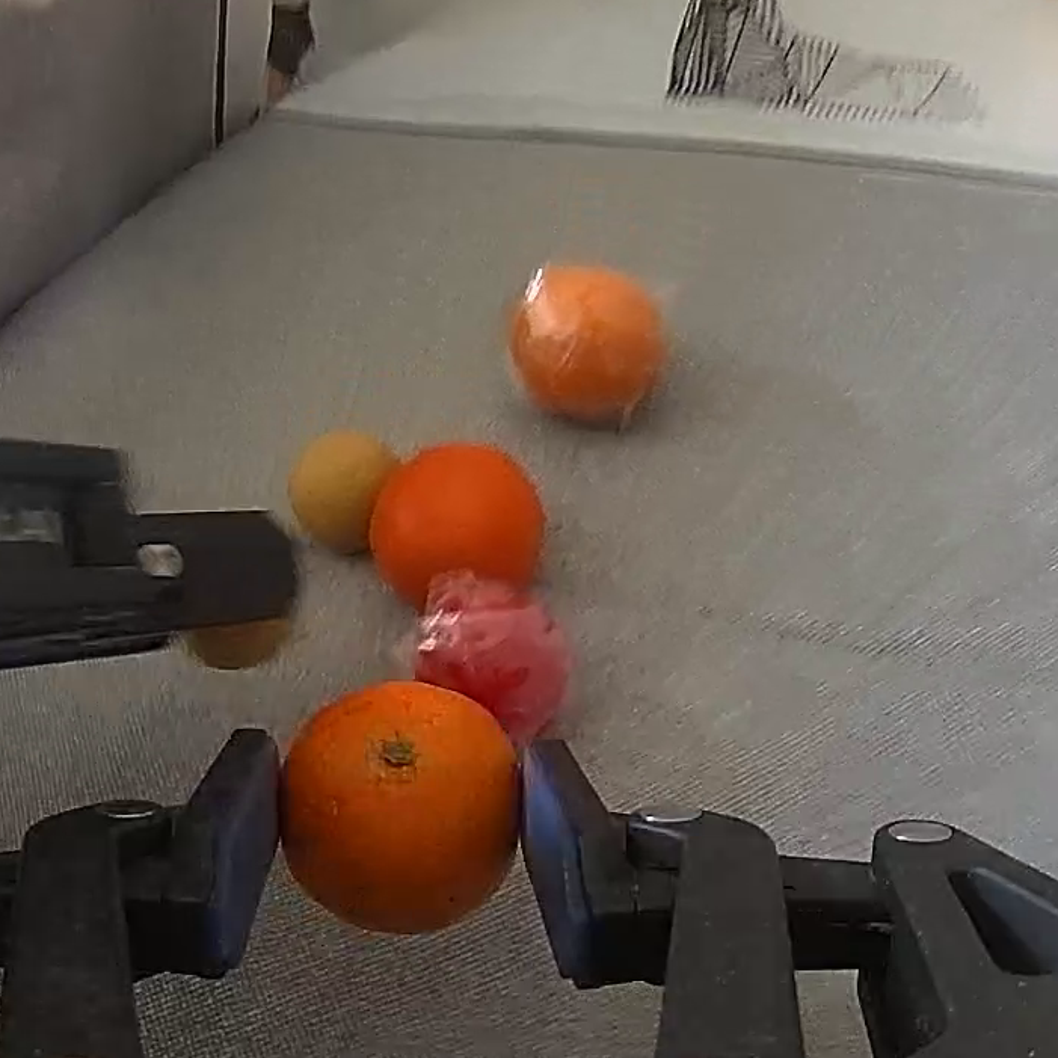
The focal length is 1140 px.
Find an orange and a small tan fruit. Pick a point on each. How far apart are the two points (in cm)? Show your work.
Orange: pixel (399, 802), depth ≈ 12.7 cm
Small tan fruit: pixel (332, 488), depth ≈ 25.5 cm
Difference across the image ≈ 4.0 cm
Depth difference = 25.5 - 12.7 = 12.8 cm
Distance = sqrt(difference across the image^2 + depth difference^2) = sqrt(4.0^2 + 12.8^2) = 13.4 cm
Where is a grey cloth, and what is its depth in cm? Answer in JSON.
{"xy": [1036, 515], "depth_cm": 23.3}
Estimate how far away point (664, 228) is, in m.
0.344
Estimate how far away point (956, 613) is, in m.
0.220
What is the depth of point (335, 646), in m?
0.245
